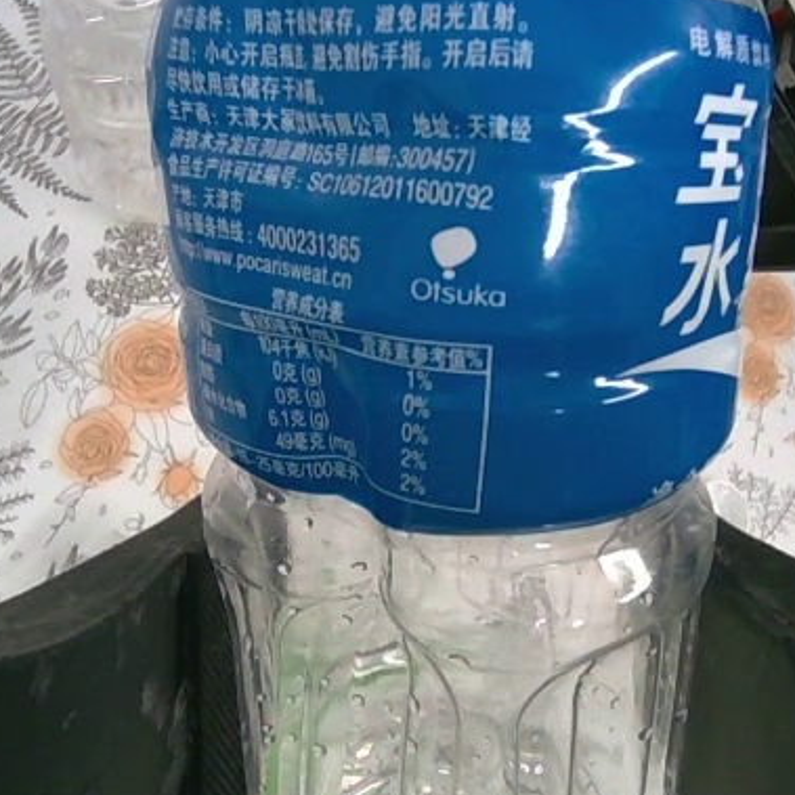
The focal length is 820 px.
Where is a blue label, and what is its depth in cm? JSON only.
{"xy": [462, 189], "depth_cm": 6.4}
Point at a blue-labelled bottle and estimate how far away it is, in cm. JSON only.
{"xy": [462, 105], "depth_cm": 6.2}
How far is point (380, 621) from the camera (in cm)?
8.9
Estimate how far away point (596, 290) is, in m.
0.07
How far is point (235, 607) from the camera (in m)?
0.10
